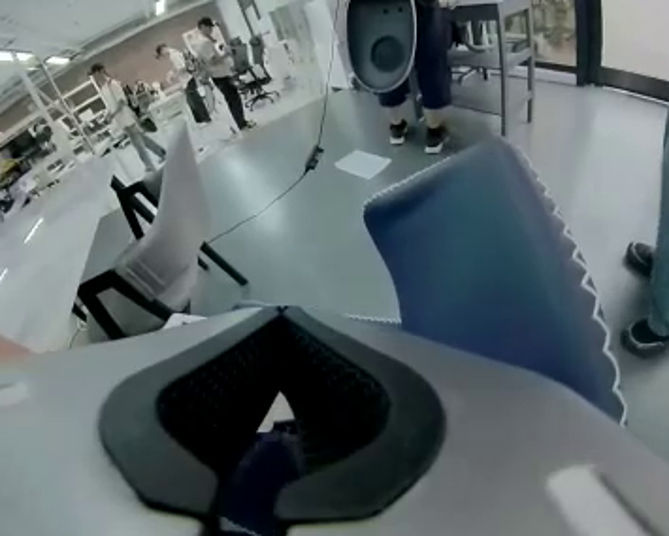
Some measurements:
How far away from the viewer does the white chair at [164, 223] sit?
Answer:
1.7 feet
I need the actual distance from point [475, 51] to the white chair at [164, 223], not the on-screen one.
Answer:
6.1 feet
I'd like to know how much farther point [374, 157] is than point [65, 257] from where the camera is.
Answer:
4.4 feet
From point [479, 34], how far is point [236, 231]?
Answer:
8.1 feet
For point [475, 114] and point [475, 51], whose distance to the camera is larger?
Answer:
Point [475, 114]
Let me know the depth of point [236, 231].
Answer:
5.3 feet
